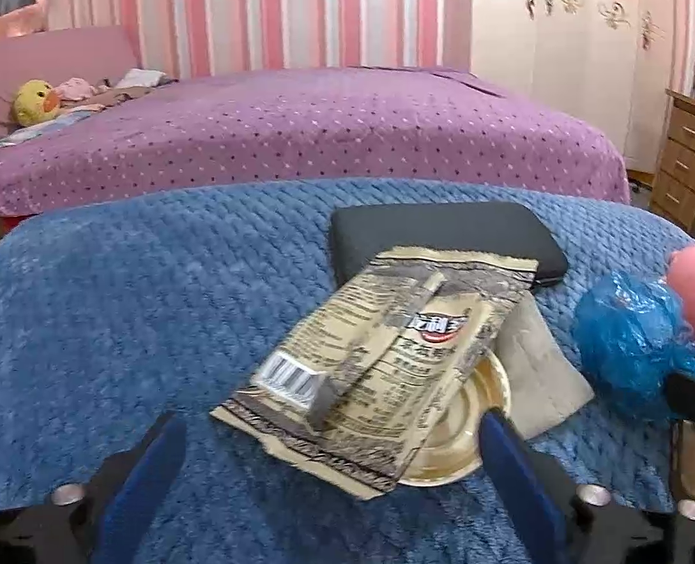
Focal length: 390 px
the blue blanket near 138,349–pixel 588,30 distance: 106.9 in
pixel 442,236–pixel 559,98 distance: 94.6 in
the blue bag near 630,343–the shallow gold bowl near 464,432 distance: 3.3 in
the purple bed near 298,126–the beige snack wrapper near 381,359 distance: 30.4 in
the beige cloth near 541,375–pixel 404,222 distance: 5.3 in
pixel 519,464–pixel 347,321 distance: 4.0 in
